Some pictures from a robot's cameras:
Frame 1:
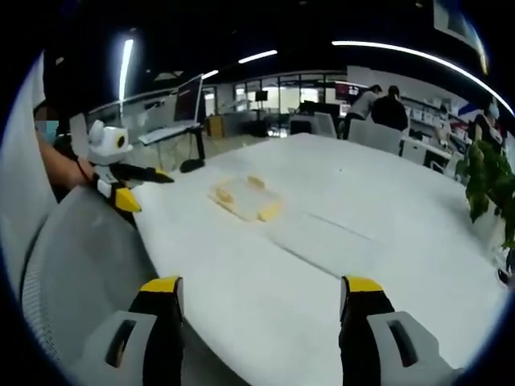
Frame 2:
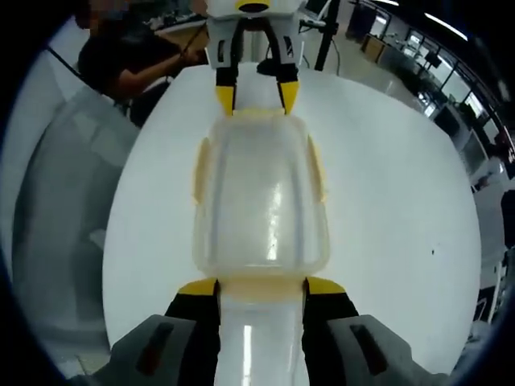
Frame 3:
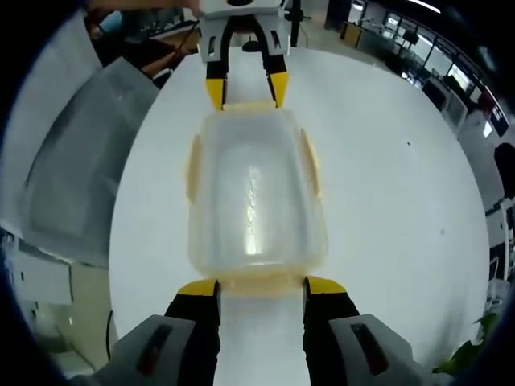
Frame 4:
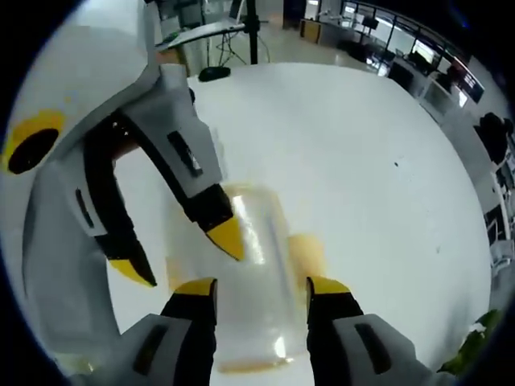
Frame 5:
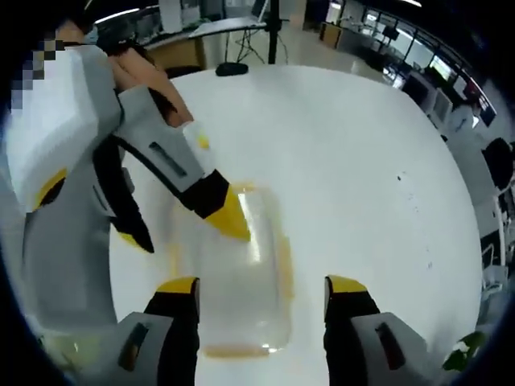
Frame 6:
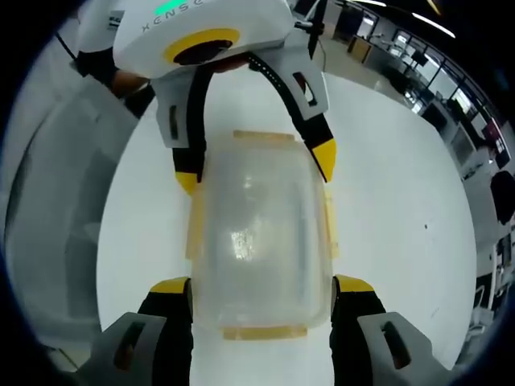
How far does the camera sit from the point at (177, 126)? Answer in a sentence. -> Along the camera's viewing axis, the point at (177, 126) is 10.8 centimeters out.
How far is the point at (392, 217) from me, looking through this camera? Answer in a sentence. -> From where the picture was taken, the point at (392, 217) is about 22.5 centimeters away.
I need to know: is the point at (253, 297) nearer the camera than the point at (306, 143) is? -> Nope.
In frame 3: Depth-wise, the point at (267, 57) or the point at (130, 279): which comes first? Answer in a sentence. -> Between the point at (130, 279) and the point at (267, 57), the nearer to the camera turns out to be the point at (267, 57).
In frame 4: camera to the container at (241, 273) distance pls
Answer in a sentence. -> Measured from the camera, the container at (241, 273) is 19.9 centimeters away.
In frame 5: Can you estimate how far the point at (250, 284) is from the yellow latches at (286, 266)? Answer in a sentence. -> The direct distance between the yellow latches at (286, 266) and the point at (250, 284) works out to 5.3 centimeters.
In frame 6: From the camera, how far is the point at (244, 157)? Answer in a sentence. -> From where the picture was taken, the point at (244, 157) is about 19.8 centimeters away.
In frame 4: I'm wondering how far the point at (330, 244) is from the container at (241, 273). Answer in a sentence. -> A straight line from the container at (241, 273) to the point at (330, 244) would be 12.4 centimeters long.
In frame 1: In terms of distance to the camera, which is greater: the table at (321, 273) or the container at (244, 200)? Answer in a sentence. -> Of the two, the table at (321, 273) and the container at (244, 200), the farther is the container.
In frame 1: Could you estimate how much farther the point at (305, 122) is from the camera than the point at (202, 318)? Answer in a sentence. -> Seen from the camera, the point at (305, 122) lies further off than the point at (202, 318) by about 363.0 centimeters.
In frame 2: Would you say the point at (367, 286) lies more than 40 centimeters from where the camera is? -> Nope.
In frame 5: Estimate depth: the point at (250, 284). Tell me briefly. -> The point at (250, 284) sits 20.4 centimeters from the camera.
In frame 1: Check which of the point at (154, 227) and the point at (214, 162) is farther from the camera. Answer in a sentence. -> Depth comparison of the point at (154, 227) and the point at (214, 162): the farther is the point at (214, 162).
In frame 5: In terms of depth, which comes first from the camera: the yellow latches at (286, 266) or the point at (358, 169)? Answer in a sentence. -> Looking at the yellow latches at (286, 266) and the point at (358, 169), what sits nearer the lens is the yellow latches at (286, 266).
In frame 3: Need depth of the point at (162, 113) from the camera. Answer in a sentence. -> Seen from the camera, the point at (162, 113) lies at a depth of 28.5 centimeters.
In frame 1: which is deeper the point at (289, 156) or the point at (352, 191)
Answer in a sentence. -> Of the two, the point at (289, 156) and the point at (352, 191), the farther is the point at (289, 156).
